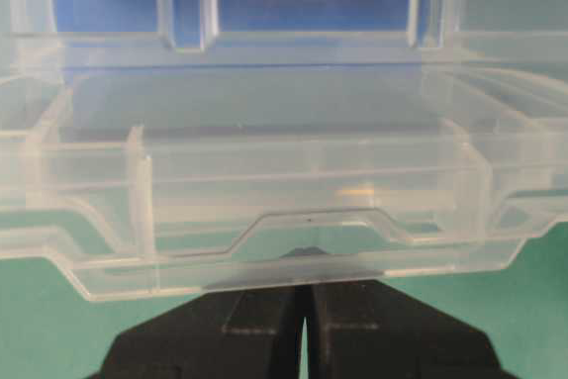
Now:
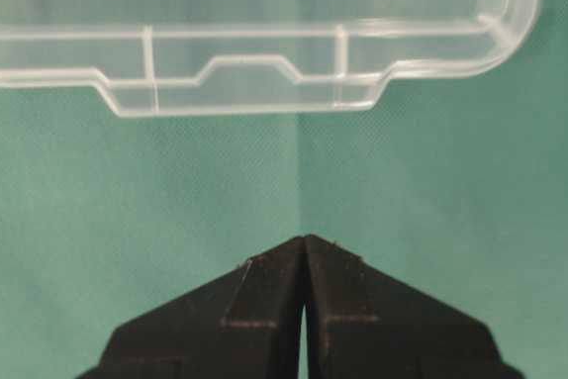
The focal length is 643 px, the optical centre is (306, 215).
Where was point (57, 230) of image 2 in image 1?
out of view
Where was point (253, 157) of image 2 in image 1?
out of view
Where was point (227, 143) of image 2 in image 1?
out of view
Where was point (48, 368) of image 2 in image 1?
out of view
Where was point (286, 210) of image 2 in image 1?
out of view
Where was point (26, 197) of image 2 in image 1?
out of view
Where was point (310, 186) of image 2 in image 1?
out of view
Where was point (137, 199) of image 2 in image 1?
out of view
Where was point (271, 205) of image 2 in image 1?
out of view
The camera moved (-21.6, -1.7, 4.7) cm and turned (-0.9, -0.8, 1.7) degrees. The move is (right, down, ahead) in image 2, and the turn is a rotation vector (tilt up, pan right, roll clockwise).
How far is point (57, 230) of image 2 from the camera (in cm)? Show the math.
Same point in image 1: out of view, so can't triangulate
Depth ≈ 23.7 cm
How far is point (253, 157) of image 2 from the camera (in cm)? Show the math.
Same point in image 1: out of view, so can't triangulate
Depth ≈ 23.7 cm
